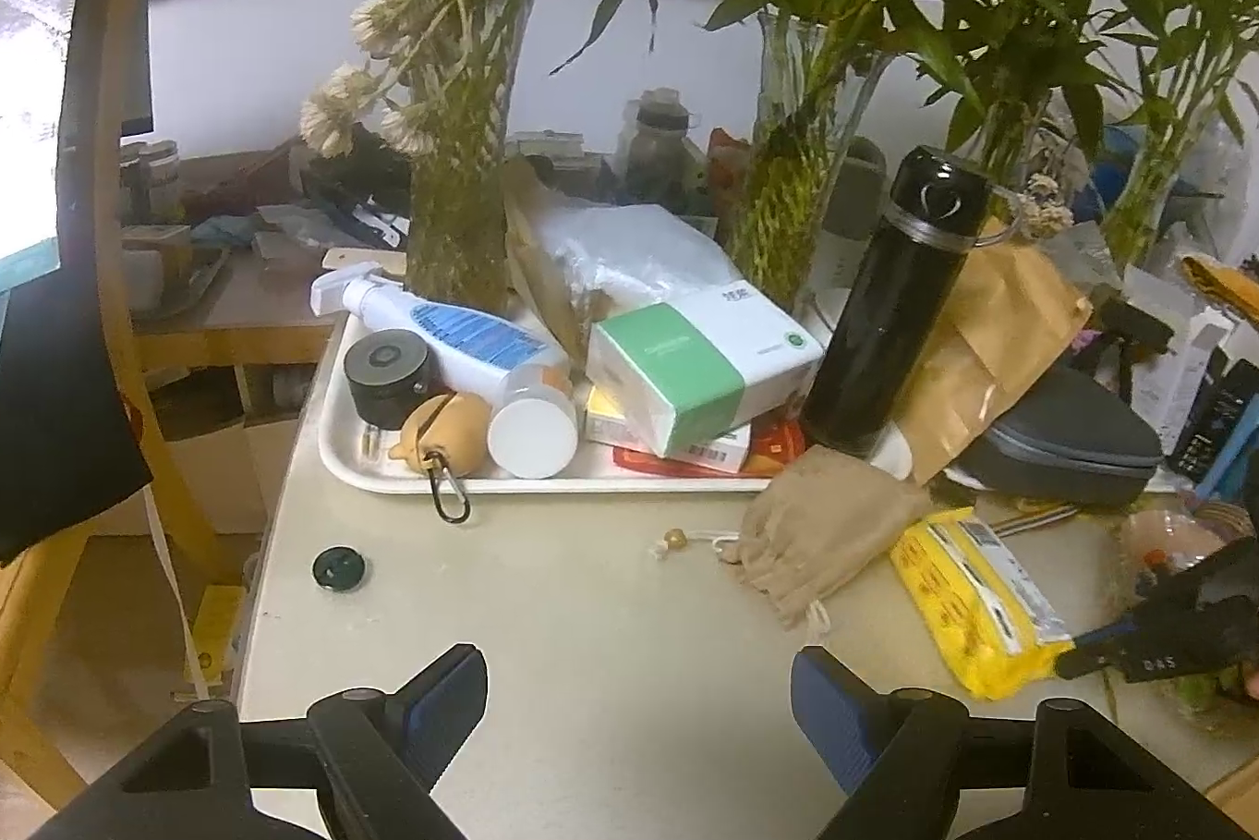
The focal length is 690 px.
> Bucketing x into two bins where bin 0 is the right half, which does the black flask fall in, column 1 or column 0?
column 0
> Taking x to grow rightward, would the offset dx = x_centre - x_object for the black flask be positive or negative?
negative
